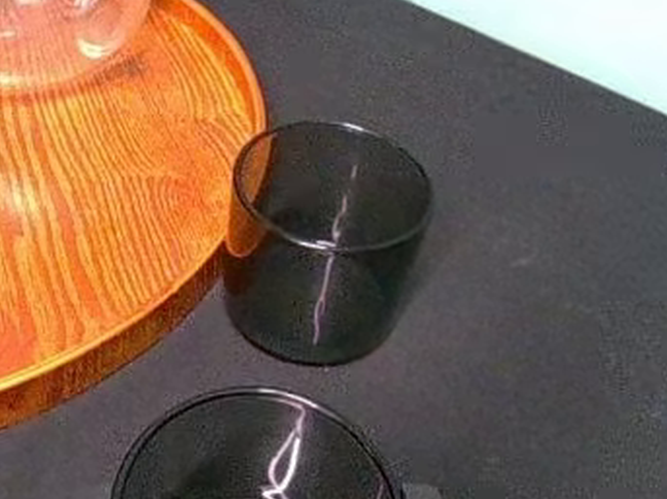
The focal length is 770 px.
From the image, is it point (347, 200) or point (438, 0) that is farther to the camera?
point (438, 0)

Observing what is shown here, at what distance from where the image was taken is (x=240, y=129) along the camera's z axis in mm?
350

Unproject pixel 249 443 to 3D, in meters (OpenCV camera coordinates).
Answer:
(-0.021, 0.050, 0.193)

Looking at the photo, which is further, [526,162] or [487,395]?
[526,162]

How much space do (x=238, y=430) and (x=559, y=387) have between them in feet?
0.433

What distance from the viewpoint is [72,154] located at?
323mm

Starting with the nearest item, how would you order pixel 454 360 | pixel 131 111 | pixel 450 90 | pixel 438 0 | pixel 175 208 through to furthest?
pixel 454 360 → pixel 175 208 → pixel 131 111 → pixel 450 90 → pixel 438 0

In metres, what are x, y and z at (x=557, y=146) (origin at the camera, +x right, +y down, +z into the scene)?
(0.103, -0.048, 0.377)

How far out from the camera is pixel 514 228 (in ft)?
1.086

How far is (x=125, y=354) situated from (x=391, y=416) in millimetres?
91

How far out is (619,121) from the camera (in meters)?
0.399

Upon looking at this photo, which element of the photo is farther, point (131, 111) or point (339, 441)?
point (131, 111)

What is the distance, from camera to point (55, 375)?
0.746ft

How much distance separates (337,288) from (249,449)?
0.210 ft

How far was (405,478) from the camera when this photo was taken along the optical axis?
0.785 feet

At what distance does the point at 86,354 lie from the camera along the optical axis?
0.232 metres

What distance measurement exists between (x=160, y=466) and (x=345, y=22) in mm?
315

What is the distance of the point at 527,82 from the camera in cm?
41.4

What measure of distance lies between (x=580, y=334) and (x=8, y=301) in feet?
0.684

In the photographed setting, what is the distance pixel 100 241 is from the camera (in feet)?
0.945

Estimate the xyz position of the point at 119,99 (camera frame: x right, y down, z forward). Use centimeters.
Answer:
(-10.1, -7.1, 35.5)

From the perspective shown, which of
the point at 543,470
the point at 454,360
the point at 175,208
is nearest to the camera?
the point at 543,470

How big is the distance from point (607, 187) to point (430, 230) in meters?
0.092
